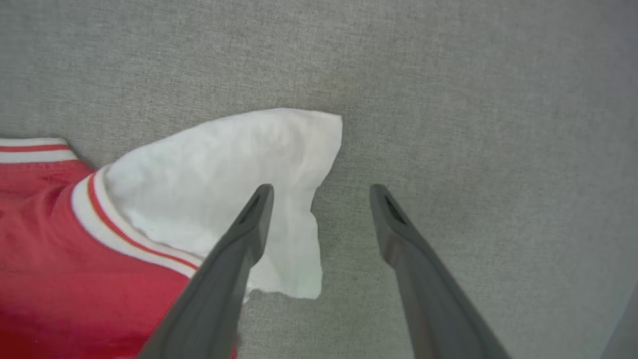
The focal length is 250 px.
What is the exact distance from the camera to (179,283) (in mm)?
147

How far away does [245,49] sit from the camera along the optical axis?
0.13m

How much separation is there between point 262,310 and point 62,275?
0.13 metres

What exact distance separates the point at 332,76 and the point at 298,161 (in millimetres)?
54

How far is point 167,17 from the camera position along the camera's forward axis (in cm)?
12.9

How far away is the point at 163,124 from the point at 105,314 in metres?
0.13

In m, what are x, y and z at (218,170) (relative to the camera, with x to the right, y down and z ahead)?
(-0.053, -0.003, 0.129)

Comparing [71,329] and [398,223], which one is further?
[71,329]

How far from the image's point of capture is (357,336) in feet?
0.55

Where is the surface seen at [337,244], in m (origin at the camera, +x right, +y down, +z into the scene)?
(0.013, 0.043, 0.154)

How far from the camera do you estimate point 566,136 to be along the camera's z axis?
0.521 feet

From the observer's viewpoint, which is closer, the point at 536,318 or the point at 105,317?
the point at 105,317

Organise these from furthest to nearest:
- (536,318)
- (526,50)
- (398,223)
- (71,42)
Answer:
(536,318) > (526,50) > (71,42) > (398,223)

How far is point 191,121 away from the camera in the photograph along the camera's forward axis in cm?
13.6

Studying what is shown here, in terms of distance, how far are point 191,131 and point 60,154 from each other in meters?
0.08

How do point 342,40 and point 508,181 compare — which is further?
point 508,181

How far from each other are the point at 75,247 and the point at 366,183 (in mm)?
171

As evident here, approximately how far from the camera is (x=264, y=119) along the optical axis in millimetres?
127

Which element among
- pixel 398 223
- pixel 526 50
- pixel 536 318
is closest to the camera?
pixel 398 223

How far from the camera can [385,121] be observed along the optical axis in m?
0.14

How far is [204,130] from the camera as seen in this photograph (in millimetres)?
128

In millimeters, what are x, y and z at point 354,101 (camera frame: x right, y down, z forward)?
(22, -44, 142)

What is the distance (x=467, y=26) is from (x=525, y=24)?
4.2 centimetres
